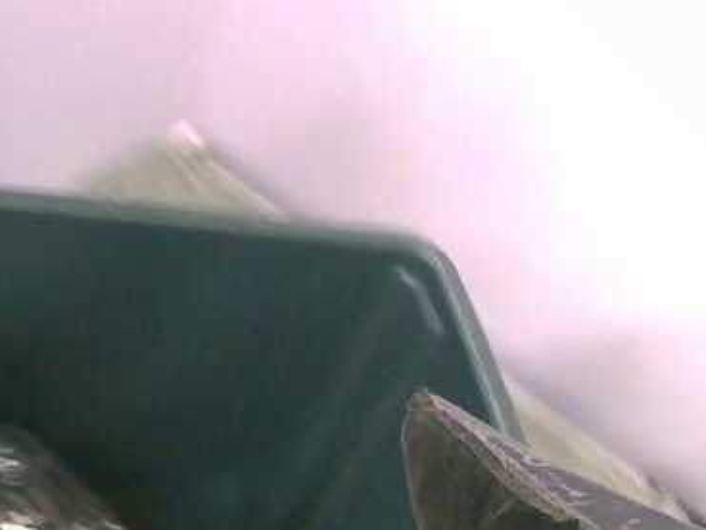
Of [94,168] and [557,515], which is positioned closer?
[557,515]

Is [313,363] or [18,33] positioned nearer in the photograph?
[313,363]

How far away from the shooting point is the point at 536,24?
0.73 metres

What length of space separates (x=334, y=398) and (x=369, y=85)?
0.47 meters

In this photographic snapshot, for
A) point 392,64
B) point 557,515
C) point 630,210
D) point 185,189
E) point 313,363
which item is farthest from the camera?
point 185,189

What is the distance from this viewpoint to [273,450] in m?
0.48

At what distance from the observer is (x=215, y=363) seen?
16.71 inches

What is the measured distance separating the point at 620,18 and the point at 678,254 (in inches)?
7.83

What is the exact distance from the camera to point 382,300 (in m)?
0.41

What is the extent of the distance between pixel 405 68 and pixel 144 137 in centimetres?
29.0

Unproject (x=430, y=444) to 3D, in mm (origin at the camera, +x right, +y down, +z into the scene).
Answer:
(12, 29, 136)

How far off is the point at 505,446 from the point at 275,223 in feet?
0.91

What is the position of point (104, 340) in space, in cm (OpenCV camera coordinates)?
(-12.4, 3.8, 40.1)

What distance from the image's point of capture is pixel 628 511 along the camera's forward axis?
96 millimetres

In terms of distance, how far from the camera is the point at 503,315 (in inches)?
34.31

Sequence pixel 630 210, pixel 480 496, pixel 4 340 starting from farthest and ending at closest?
pixel 630 210 > pixel 4 340 > pixel 480 496

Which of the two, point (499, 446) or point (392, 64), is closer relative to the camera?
point (499, 446)

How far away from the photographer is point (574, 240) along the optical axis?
0.79 meters

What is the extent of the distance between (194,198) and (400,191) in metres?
0.23

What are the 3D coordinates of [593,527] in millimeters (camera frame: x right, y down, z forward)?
(24, 27, 90)

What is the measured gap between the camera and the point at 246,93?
3.091ft

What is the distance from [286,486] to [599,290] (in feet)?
1.37

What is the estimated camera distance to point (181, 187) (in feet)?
3.06
